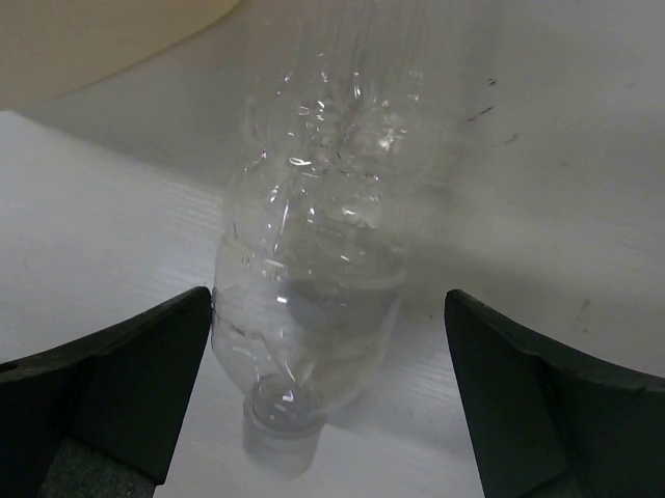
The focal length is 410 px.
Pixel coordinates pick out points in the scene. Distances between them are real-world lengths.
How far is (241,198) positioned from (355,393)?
10.0cm

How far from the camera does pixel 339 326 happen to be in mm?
169

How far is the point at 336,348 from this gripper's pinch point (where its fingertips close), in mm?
32

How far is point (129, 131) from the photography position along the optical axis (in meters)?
0.183

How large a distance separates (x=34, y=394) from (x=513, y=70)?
0.162 metres

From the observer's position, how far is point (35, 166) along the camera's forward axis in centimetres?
19.8

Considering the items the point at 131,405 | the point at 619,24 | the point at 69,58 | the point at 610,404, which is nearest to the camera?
the point at 610,404

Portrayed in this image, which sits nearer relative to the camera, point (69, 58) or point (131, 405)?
point (131, 405)

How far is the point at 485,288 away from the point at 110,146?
0.178 meters

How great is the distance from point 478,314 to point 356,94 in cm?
9.6

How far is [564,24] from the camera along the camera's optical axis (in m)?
0.139

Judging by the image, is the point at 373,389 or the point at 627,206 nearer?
the point at 627,206

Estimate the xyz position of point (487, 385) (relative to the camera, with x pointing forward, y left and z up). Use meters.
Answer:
(0.105, -0.038, -0.036)

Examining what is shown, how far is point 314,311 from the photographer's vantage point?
0.168m

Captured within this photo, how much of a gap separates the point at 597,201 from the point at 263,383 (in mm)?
150

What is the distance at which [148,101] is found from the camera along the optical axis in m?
0.178

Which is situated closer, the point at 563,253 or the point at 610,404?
the point at 610,404

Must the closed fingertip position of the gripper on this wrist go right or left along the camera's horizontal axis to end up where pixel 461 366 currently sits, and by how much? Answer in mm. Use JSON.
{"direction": "right", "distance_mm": 44}

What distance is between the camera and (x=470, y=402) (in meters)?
0.120

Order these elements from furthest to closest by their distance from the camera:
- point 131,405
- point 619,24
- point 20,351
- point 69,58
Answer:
point 20,351, point 69,58, point 619,24, point 131,405

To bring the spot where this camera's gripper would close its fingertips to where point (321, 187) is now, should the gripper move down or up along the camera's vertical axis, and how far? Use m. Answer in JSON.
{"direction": "up", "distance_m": 0.043}

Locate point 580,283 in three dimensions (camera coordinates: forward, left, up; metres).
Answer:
(0.154, -0.091, -0.014)

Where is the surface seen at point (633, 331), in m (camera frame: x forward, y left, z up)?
(0.153, -0.110, -0.032)

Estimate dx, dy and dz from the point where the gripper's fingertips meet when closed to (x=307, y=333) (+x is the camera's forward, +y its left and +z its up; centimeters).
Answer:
(2.0, 0.8, -1.7)

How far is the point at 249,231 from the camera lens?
0.175 metres

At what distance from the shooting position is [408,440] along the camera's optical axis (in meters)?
0.182

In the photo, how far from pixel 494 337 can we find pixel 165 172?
154 mm
